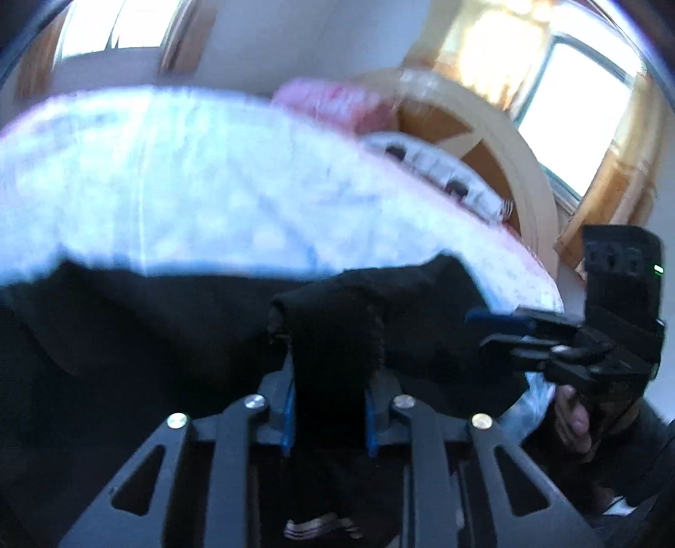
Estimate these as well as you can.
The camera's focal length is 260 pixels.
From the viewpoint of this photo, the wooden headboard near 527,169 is 80.1 centimetres away.
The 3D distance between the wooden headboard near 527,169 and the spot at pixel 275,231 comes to 118.7 centimetres.
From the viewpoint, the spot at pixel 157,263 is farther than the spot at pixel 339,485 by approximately 7.4 centimetres.
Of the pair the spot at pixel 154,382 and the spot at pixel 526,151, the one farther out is the spot at pixel 526,151.
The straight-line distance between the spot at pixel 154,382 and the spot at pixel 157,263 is 10.9 centimetres.
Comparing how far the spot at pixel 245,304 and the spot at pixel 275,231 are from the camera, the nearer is the spot at pixel 245,304.
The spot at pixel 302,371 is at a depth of 9.6 centimetres.
